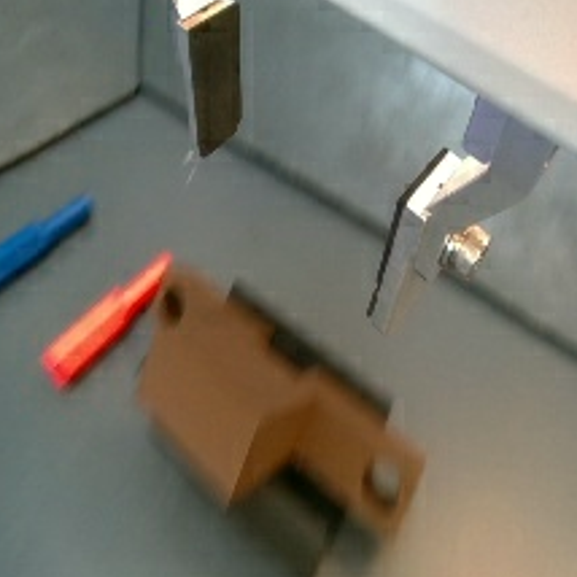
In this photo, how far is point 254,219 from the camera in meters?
0.388

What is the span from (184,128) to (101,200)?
0.412 feet

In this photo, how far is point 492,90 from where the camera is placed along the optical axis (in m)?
0.067

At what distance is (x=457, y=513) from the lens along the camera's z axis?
0.826 feet

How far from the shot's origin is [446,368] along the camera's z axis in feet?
1.025

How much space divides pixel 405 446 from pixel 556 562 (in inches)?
4.15

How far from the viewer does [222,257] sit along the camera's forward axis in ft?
1.169

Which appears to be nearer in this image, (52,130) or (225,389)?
(225,389)

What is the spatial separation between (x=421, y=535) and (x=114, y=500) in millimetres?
177

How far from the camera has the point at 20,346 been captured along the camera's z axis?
287 millimetres

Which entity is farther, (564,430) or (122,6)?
(122,6)

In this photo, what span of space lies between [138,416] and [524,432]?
0.836 ft

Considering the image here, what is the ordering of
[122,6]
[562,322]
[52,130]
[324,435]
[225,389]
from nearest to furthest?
1. [225,389]
2. [324,435]
3. [562,322]
4. [52,130]
5. [122,6]

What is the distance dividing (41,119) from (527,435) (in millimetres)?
479

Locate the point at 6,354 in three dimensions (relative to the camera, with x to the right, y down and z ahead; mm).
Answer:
(-196, 35, 282)

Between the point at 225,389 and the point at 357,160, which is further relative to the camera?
the point at 357,160

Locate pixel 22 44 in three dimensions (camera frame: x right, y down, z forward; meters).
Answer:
(-0.269, -0.186, 0.412)

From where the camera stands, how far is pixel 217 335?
0.215m

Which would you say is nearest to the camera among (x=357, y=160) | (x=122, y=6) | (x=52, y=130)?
(x=357, y=160)

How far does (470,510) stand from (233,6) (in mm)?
240

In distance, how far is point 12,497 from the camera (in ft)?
0.754

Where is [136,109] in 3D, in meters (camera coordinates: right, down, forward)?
(-0.177, -0.157, 0.483)

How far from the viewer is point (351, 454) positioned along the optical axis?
0.220 metres
